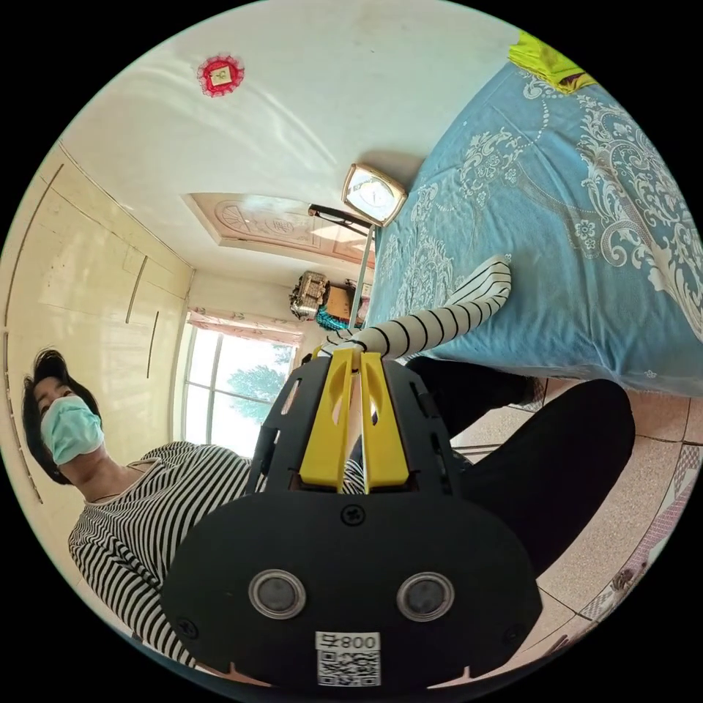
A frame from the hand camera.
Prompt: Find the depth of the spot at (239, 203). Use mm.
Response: 1811

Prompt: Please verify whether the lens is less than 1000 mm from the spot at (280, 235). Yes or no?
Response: no

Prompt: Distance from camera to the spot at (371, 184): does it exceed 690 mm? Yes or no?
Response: yes

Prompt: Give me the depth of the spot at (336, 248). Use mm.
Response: 2800

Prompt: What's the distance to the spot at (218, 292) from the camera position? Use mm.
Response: 3979

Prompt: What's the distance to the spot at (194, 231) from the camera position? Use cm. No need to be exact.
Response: 225

